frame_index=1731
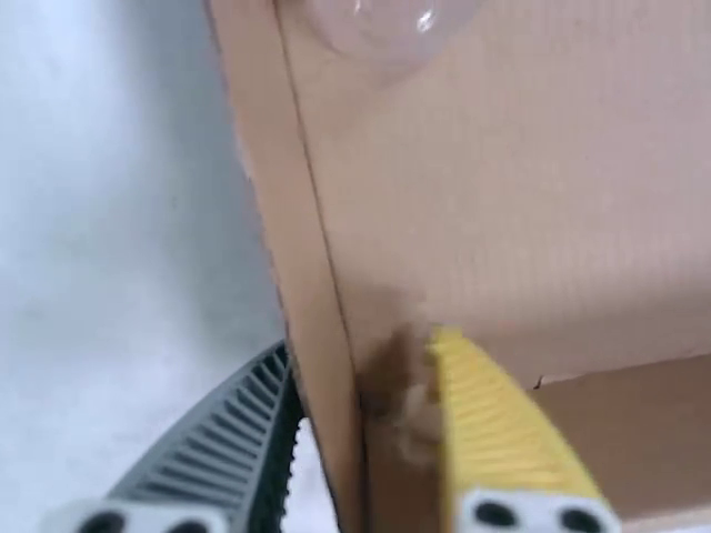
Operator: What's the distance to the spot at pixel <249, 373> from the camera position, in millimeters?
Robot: 107
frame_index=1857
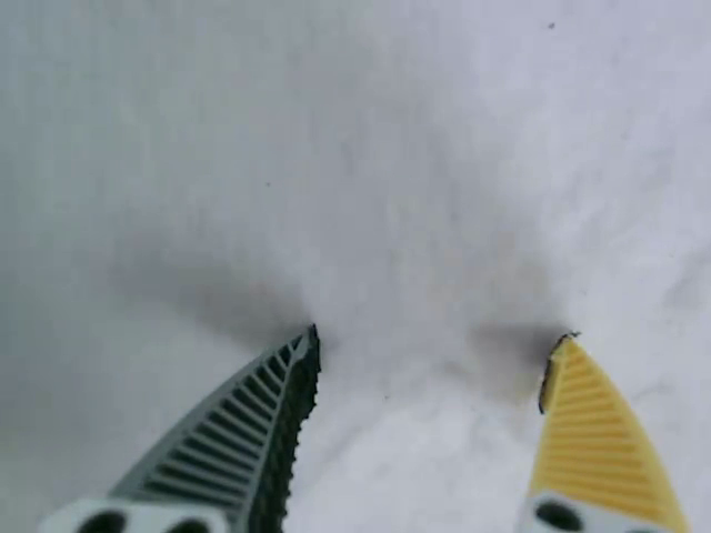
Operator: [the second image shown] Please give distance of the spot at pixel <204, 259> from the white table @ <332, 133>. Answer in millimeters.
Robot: 44
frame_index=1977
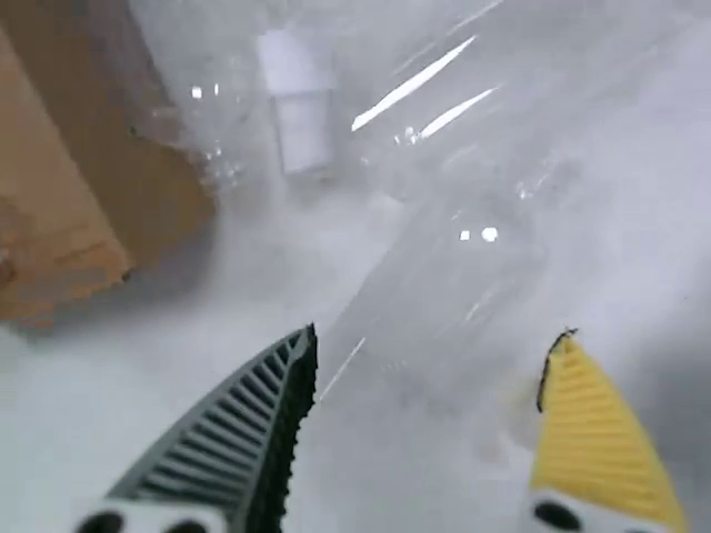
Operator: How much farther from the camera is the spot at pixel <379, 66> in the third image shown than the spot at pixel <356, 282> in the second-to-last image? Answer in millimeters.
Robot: 42
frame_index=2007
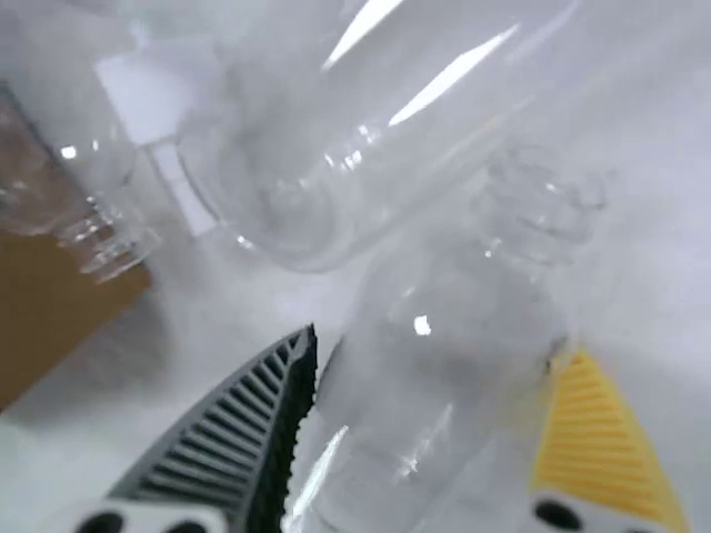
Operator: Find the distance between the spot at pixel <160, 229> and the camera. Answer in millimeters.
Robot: 152
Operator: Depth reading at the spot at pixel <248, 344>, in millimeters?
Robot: 165
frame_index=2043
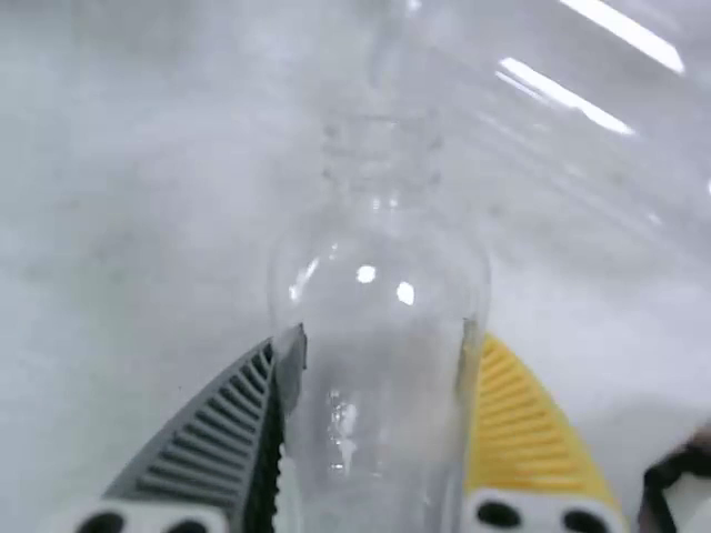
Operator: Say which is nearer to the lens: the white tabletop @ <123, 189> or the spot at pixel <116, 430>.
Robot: white tabletop @ <123, 189>
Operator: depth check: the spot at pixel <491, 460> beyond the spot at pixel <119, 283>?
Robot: No
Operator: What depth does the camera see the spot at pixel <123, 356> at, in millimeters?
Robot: 171
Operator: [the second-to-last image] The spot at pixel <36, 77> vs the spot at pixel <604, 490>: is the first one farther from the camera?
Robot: Yes
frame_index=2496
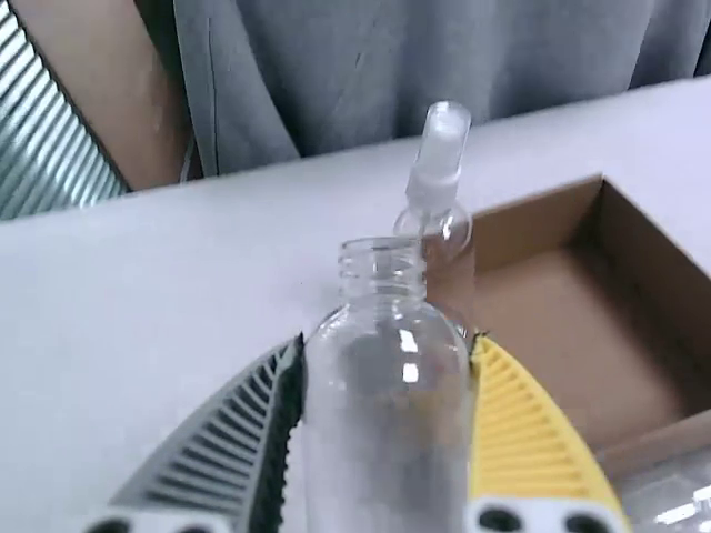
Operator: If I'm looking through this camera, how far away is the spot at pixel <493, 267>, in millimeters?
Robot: 372
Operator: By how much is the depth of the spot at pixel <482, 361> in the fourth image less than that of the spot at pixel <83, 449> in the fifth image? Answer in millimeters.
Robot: 57
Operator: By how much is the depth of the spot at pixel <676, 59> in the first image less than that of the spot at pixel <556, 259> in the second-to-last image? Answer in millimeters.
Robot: 21
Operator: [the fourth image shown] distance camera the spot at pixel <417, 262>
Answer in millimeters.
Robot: 131
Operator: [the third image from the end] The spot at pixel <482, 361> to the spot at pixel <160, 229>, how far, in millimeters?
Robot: 101
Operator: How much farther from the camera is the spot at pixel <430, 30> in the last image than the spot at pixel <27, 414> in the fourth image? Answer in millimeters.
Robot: 218
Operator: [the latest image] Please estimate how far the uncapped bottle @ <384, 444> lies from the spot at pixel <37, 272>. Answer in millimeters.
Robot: 465
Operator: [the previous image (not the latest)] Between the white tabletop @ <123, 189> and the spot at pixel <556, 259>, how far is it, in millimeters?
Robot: 130
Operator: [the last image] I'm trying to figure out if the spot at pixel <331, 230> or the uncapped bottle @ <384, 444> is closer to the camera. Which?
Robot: uncapped bottle @ <384, 444>
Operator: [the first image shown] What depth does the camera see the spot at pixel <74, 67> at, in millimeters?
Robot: 128
